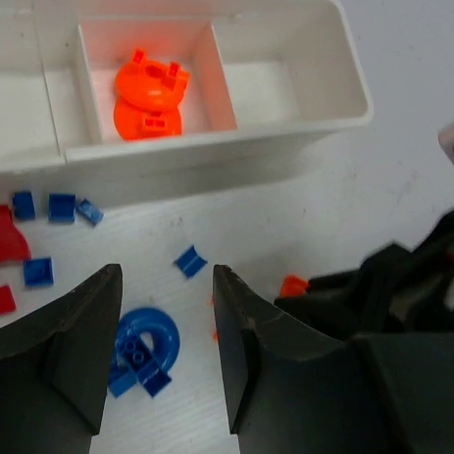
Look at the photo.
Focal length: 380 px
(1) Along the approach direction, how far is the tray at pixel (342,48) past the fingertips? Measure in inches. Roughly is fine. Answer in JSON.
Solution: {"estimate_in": 7}
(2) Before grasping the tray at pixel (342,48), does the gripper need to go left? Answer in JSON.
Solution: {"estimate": false}
